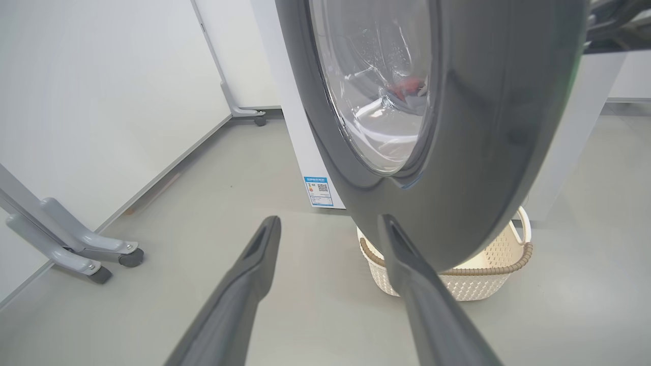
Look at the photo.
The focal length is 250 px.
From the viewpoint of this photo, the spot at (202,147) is 47 inches away.
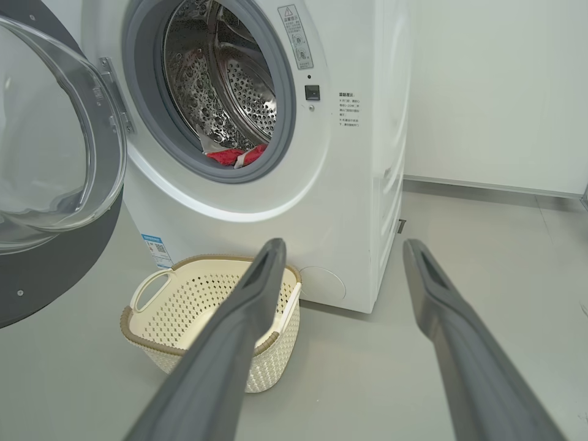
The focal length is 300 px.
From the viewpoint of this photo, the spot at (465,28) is 30 inches away.
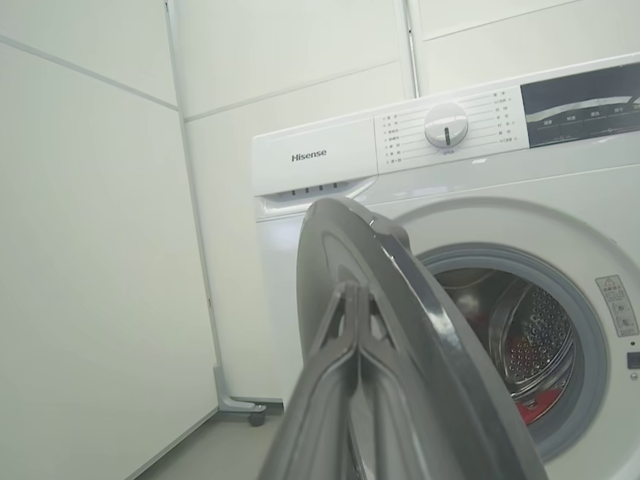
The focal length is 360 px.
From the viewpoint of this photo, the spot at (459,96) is 17 inches away.
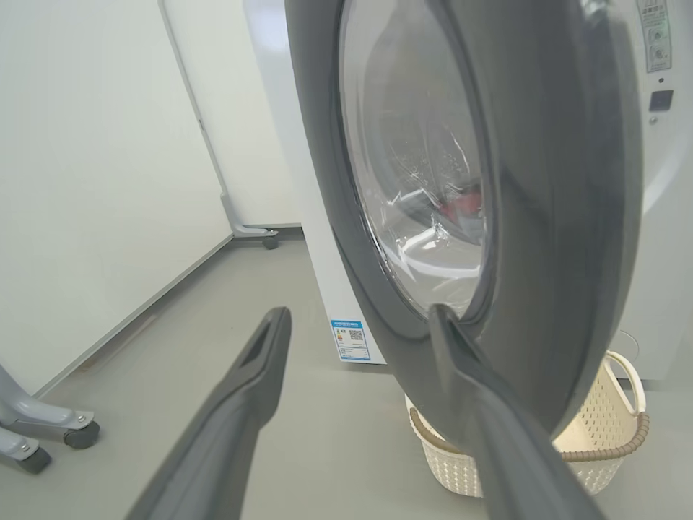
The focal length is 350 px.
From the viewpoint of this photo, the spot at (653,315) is 19 inches away.
